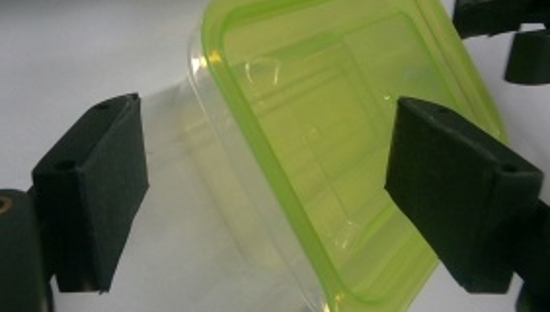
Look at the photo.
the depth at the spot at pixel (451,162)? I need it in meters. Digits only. 0.091
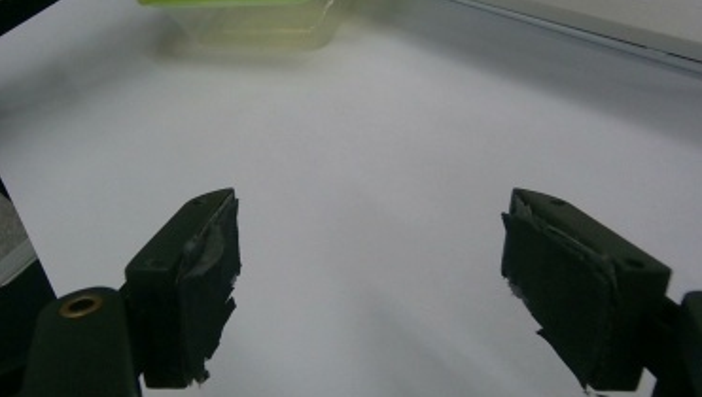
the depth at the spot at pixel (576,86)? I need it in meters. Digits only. 0.220
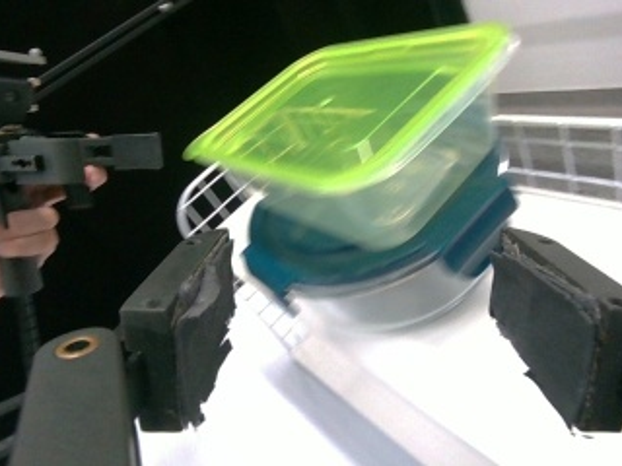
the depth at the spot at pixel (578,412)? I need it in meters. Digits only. 0.071
